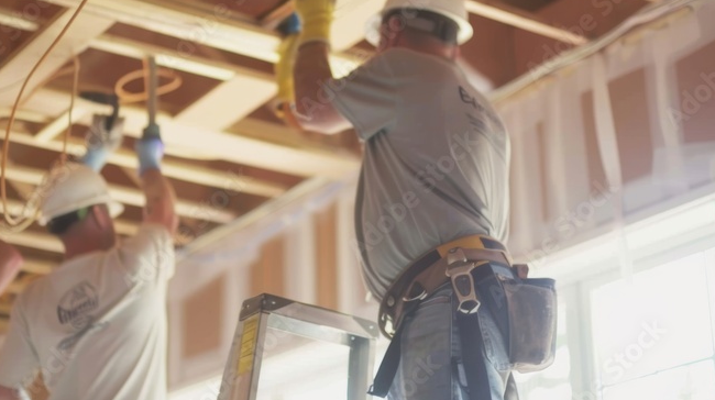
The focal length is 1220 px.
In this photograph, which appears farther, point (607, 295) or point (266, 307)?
point (607, 295)

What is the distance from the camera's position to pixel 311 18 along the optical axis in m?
3.56

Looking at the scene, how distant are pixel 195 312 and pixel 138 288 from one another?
230 centimetres

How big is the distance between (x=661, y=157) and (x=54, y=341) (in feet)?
6.57

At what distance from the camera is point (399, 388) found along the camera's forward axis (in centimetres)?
281

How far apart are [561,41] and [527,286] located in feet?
6.21

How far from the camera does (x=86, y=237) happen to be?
13.8ft

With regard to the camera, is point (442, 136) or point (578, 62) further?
point (578, 62)

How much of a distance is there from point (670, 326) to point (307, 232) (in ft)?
6.99

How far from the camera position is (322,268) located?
5.29 metres

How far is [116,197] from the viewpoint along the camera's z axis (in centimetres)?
557

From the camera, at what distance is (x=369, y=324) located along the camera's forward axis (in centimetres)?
308

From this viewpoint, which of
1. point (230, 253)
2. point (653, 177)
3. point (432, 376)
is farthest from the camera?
point (230, 253)

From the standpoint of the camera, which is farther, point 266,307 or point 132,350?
point 132,350

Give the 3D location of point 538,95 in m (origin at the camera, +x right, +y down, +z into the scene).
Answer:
(0.65, -0.38, 4.39)

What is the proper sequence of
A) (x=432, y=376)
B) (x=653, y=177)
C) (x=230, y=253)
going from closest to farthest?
(x=432, y=376) < (x=653, y=177) < (x=230, y=253)

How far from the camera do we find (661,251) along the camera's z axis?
154 inches

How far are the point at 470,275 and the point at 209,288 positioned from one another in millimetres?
3553

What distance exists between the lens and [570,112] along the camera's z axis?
166 inches

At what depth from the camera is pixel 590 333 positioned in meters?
4.04

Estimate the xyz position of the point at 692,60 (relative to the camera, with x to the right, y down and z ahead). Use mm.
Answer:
(1040, -434, 3844)

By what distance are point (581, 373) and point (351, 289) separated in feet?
4.40

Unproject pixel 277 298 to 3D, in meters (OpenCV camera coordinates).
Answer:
(-0.19, 0.23, 2.88)
